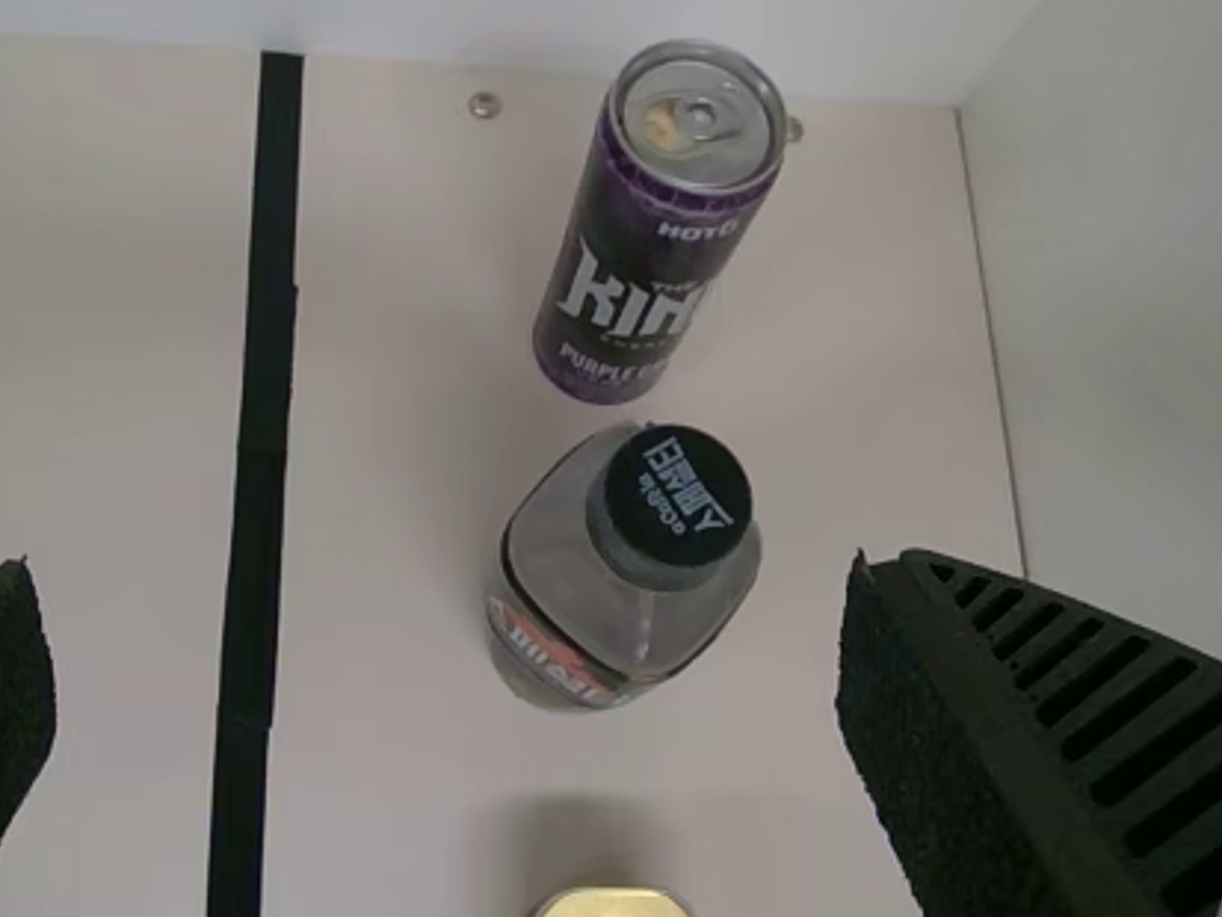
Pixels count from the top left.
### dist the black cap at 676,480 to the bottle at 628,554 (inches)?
0.9 inches

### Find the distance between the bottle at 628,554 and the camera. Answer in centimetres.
28.7 centimetres

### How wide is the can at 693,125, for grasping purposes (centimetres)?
5.4 centimetres

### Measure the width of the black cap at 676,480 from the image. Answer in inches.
1.4 inches

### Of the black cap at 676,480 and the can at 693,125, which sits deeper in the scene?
The can

